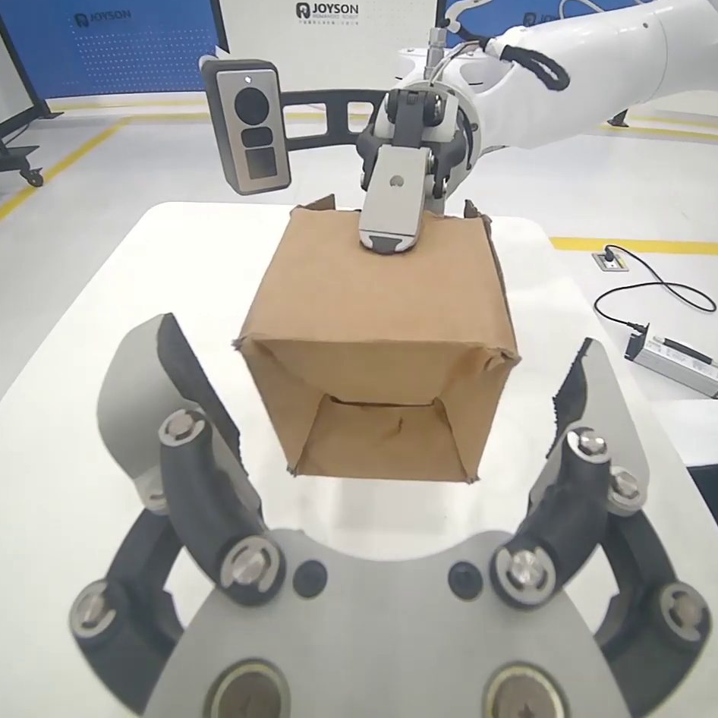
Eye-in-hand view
1. For my lab report, what is the width of the brown cardboard?
A. 13.8 cm
B. 7.8 cm
B
2. Camera-to-brown cardboard range?
A. 43.7 cm
B. 5.5 cm
C. 22.0 cm
D. 11.0 cm
D
3. How far off is the power strip @ x=668, y=357 from the brown cardboard @ x=381, y=366?
A. 788.5 cm
B. 432.3 cm
C. 129.9 cm
D. 237.0 cm
C
